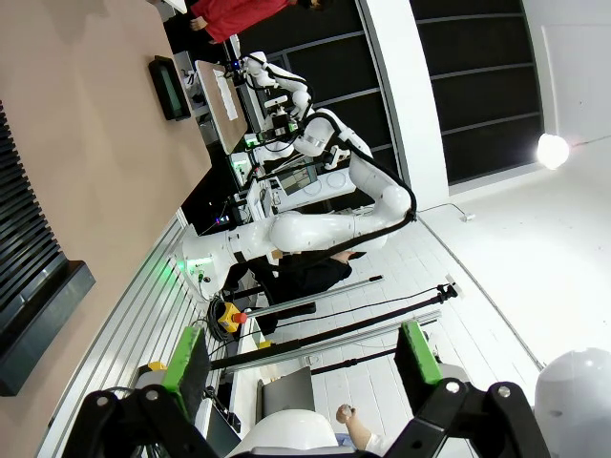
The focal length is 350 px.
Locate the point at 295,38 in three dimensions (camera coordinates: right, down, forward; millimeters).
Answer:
(-129, -2685, 4224)

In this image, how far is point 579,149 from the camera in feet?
13.722

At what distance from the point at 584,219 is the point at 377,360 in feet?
11.199

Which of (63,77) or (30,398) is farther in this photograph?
(63,77)

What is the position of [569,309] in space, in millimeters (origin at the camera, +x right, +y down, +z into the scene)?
(2609, 744, 2641)

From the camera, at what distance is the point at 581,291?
8.982 ft

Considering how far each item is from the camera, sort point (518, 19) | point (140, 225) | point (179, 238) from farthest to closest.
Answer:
point (518, 19) → point (179, 238) → point (140, 225)

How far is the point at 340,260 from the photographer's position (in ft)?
9.354

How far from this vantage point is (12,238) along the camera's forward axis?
0.244 m

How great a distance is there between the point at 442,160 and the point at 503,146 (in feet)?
4.283

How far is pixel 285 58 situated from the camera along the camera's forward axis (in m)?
4.305

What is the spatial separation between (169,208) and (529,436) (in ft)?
2.397

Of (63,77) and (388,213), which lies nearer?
(63,77)

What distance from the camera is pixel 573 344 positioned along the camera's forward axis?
2330 millimetres

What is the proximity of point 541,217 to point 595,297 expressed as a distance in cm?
166.5

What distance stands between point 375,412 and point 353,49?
14.566 ft

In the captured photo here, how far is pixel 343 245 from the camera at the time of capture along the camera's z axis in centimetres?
100.6

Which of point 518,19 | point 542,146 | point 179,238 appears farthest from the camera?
point 518,19

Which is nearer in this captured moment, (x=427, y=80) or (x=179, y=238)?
(x=179, y=238)

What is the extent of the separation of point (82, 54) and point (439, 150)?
5116 mm

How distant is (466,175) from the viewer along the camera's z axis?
526.0 cm

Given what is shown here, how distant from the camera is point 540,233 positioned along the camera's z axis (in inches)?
146.79

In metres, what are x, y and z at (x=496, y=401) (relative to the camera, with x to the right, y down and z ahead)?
(0.056, 0.048, 0.081)
